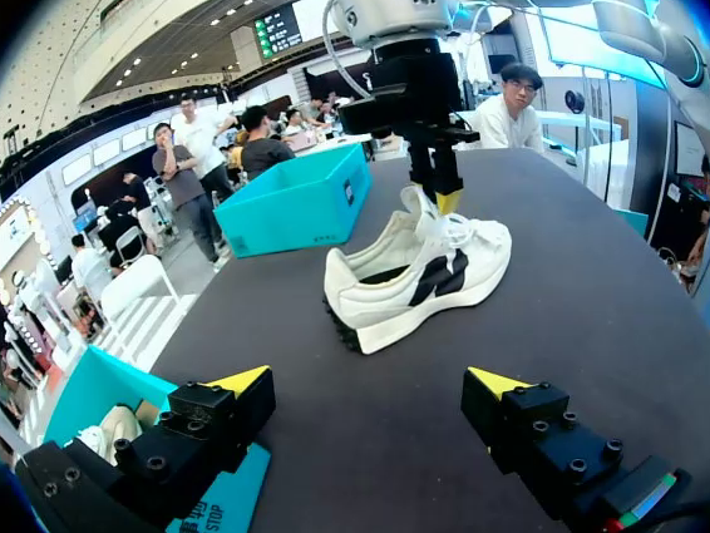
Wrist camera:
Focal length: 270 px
So how much further back is the shoe located at (x=417, y=279) than the point at (x=378, y=492), then?
Roughly 11.4 centimetres.
distance from camera to the point at (x=291, y=69)?
Roughly 608.1 centimetres.
Verify: the point at (x=532, y=345) has smaller depth from the camera than the point at (x=235, y=89). True or false?
True.
nearer the camera? the point at (x=514, y=72) or the point at (x=264, y=472)
The point at (x=264, y=472).
Any idea how far the point at (x=378, y=492) is from the shoe located at (x=417, y=279)?
Roughly 22.5 centimetres.
Can you measure the point at (x=225, y=94) to the point at (x=235, y=89)?
Roughly 35.5 centimetres.
Quick sanity check: the point at (x=225, y=94) more than 350 centimetres out from the camera? True or false?
True.
